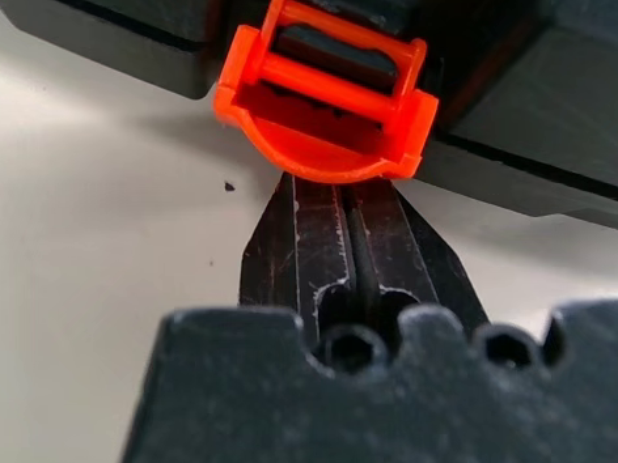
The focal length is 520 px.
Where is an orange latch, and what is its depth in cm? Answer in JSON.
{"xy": [327, 96], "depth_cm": 6.9}
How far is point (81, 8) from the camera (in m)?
0.074
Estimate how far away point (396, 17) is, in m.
0.067
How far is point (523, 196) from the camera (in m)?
0.089
